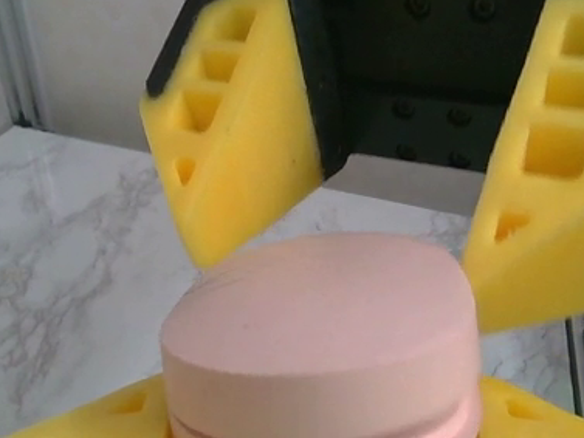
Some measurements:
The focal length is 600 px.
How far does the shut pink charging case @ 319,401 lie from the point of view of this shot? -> It's 0.057 metres away.
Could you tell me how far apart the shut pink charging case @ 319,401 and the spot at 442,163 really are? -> About 0.129 metres.
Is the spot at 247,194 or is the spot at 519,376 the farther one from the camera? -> The spot at 519,376 is further.
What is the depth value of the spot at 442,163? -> That's 0.175 metres.
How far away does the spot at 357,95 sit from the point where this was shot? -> Looks like 0.171 metres.
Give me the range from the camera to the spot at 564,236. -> Approximately 0.090 metres.
